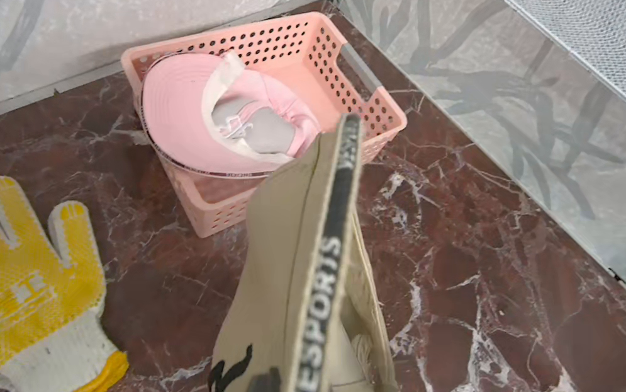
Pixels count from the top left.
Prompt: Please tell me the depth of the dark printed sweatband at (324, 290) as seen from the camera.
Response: ~7 cm

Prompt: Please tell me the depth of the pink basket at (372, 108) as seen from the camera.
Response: ~57 cm

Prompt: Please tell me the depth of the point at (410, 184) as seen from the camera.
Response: ~61 cm

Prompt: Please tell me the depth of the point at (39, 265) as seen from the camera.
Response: ~39 cm

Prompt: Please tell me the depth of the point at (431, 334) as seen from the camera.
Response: ~50 cm

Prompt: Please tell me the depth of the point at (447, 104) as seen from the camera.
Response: ~78 cm

